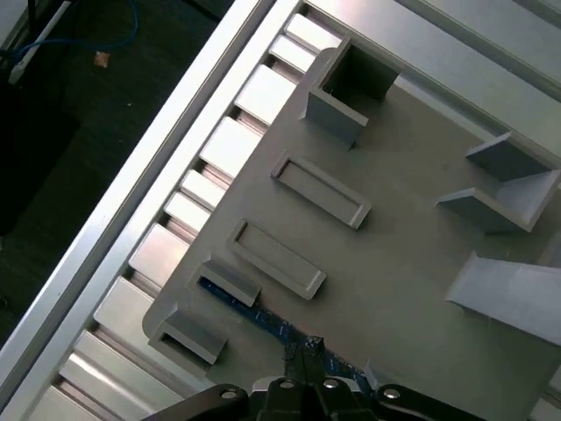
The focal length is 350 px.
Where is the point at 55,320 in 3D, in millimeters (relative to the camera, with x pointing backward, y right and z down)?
(-215, -140, 66)

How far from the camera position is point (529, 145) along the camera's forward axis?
16.6cm

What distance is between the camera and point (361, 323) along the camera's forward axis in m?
0.202

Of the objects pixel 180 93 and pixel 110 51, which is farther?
pixel 110 51

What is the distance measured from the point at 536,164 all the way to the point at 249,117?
6.25 inches

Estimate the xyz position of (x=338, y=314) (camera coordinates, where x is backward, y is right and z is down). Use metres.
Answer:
(-0.202, 0.035, 0.058)

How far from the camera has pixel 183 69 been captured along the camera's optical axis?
1.065 meters

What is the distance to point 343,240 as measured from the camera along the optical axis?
0.669 feet

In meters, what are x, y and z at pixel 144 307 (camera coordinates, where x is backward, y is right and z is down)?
(-0.212, -0.083, 0.057)

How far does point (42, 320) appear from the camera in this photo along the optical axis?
0.699 ft

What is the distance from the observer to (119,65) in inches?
42.45

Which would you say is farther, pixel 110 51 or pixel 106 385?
pixel 110 51

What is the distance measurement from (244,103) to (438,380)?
0.661 ft

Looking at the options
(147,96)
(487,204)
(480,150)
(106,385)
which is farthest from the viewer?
(147,96)

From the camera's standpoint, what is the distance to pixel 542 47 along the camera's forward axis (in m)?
0.212

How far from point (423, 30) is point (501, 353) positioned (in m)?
0.201

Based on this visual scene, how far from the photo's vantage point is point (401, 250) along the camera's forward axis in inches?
7.99

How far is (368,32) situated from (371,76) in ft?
0.157

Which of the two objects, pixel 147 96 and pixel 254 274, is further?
pixel 147 96

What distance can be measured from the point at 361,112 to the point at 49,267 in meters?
1.146

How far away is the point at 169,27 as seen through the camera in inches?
42.49

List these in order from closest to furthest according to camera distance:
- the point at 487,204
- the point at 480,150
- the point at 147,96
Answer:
the point at 487,204
the point at 480,150
the point at 147,96

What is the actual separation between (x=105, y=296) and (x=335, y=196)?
0.154 meters
